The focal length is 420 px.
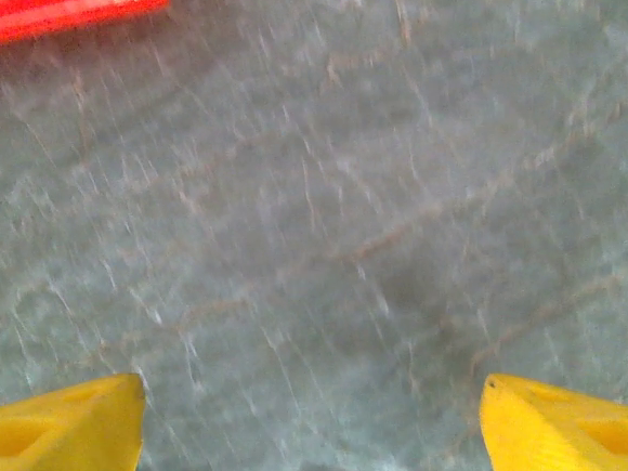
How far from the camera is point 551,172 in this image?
15.0cm

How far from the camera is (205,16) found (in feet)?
0.56

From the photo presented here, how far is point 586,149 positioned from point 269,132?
115 millimetres

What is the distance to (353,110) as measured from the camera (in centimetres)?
16.1

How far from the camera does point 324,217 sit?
0.16 m

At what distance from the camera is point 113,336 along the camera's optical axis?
171 mm

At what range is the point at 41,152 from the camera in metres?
0.18

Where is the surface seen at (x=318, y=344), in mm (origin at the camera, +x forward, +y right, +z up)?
(159, 2, -41)

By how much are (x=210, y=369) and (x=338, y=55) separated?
0.431ft

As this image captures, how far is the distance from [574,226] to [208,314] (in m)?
0.14

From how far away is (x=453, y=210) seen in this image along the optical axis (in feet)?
0.51

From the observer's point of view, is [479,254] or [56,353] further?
[56,353]

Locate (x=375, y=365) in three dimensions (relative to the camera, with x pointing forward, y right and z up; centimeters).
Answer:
(15.5, 2.2, -4.8)

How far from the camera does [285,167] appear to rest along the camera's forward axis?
16.4 centimetres

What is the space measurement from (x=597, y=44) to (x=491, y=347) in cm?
11.4

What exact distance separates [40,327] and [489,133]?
19.5 centimetres

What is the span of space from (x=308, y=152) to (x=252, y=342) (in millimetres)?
76

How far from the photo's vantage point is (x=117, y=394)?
0.08m

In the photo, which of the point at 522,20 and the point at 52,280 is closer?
the point at 522,20

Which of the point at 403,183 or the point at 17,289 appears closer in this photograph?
the point at 403,183

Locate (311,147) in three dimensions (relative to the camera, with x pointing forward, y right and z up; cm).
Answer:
(16.3, -0.1, 3.4)
